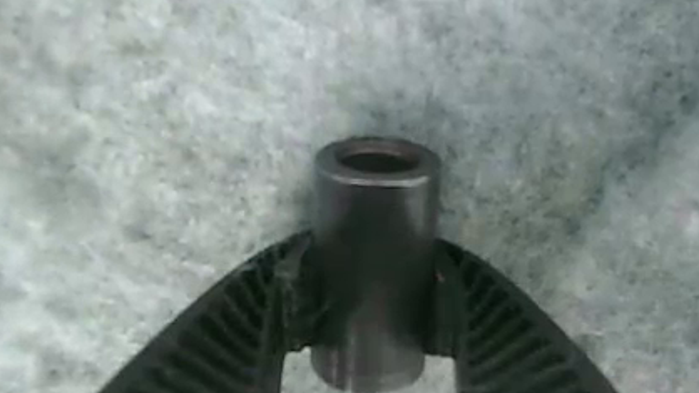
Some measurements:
<question>how long is the dark sleeve at x=377, y=229 actually, not in the image
(A) 5.3 centimeters
(B) 3.7 centimeters</question>
<answer>(B)</answer>
<question>Let me know the depth of the dark sleeve at x=377, y=229.
(A) 5.0 centimeters
(B) 10.3 centimeters</question>
<answer>(B)</answer>
<question>How much is the width of the dark sleeve at x=377, y=229?</question>
<answer>1.6 centimeters</answer>
